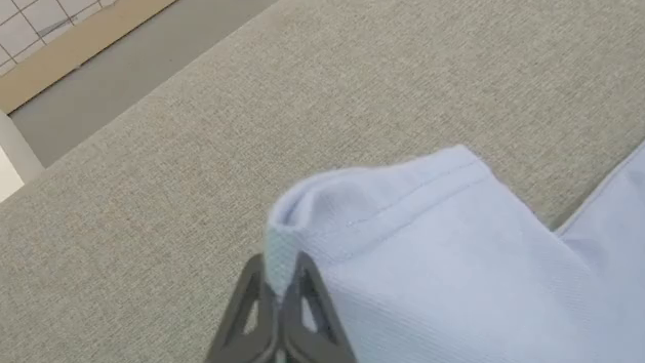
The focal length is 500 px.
1. Depth to the spot at pixel column 378, row 117, please.
[A] 25.6 cm
[B] 13.4 cm
A
2. Not the pixel distance, the real one: how far is the spot at pixel column 101, row 357 from the spot at pixel column 17, row 122?
[A] 43.4 cm
[B] 67.7 cm
B
3. Where along the depth axis is the spot at pixel column 168, row 304, counting from the camera?
[A] 21.3 cm
[B] 40.6 cm
[C] 11.1 cm
A
